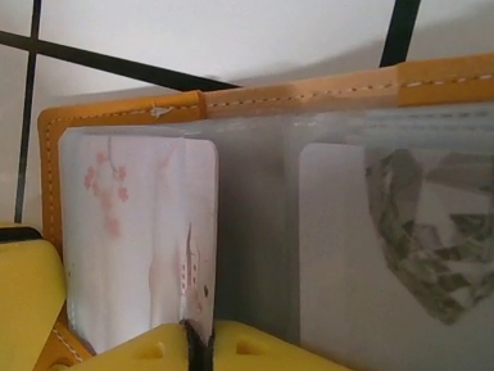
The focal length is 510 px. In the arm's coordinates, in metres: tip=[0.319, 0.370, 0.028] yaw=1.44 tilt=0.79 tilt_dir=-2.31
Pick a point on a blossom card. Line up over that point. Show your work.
Blossom card: at (140, 238)
Going straight down, the gripper lands at: (249, 326)
Error right in the image ≈ -0.017 m
Error up in the image ≈ 0.019 m
Image right, in the arm's axes = (cos(yaw), sin(yaw)) = (cos(1.44), sin(1.44)) = (0.130, 0.991)
Image up, in the arm's axes = (-sin(yaw), cos(yaw)) = (-0.991, 0.130)
Move = error right × image right + error up × image up = -0.017 × (0.130, 0.991) + 0.019 × (-0.991, 0.130) = (-0.021, -0.014) m
New position = tip + move = (0.319, 0.370) + (-0.021, -0.014) = (0.298, 0.356) m
Length of the move = √((-0.021)² + (-0.014)²) = 0.025 m
Already lined up (within 0.02 m)? 0.025 ≥ 0.02, so no
